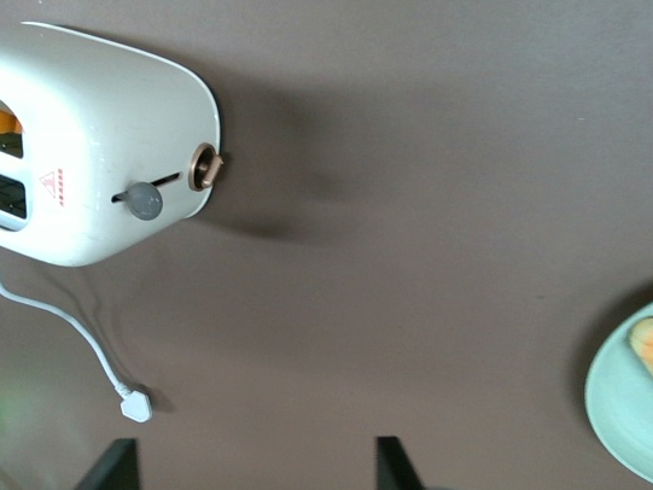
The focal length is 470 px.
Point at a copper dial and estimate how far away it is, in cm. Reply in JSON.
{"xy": [205, 170], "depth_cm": 37.4}
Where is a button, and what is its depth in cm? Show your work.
Pixel: (145, 200)
Endpoints: (131, 186), (157, 214)
Size in pixels = √((157 - 131)² + (214 - 186)²) = 38 px
Physical size ≈ 2.3 cm
Distance = focal length × physical size / size in pixels = 470 × 2.3 / 38 = 28.4 cm
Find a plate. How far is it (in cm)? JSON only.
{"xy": [635, 413], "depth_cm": 36.9}
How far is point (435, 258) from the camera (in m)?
0.385
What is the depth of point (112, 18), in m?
0.395
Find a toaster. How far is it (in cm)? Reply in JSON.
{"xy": [68, 135], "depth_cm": 26.4}
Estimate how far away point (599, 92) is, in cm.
30.4
